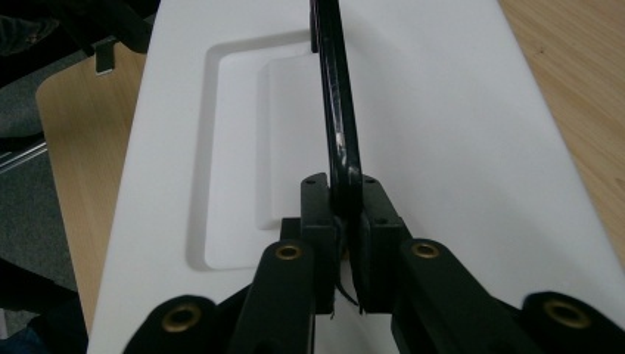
[request] Of the spot at pixel (168,201) and the spot at pixel (30,217), which is a longer way from the camera? Reply in plain English.
[reply] Between the spot at pixel (168,201) and the spot at pixel (30,217), the more distant from the lens is the spot at pixel (30,217).
[request] What distance is there between the spot at pixel (177,127) and the spot at pixel (164,27)? Reply in plain English.
[reply] Straight-line distance, the spot at pixel (177,127) to the spot at pixel (164,27): 9cm.
[request] Find the depth of the spot at pixel (355,182). Reply in plain English.
[reply] Seen from the camera, the spot at pixel (355,182) lies at a depth of 8cm.
[request] How far does the spot at pixel (177,127) lie from the point of view of this shot? Reply in plain English.
[reply] The spot at pixel (177,127) sits 18cm from the camera.
[request] Depth reading at the spot at pixel (164,27)? Reply in plain English.
[reply] The depth at the spot at pixel (164,27) is 22cm.
[request] Which one is more distant from the lens: the spot at pixel (437,286) or the spot at pixel (207,14)? Reply in plain English.
[reply] Comparing the spot at pixel (437,286) with the spot at pixel (207,14), the object at greater depth is the spot at pixel (207,14).
[request] Distance of the spot at pixel (30,217) relative to the spot at pixel (437,286)? Reply in plain English.
[reply] The estimated distance from the spot at pixel (30,217) to the spot at pixel (437,286) is 135cm.
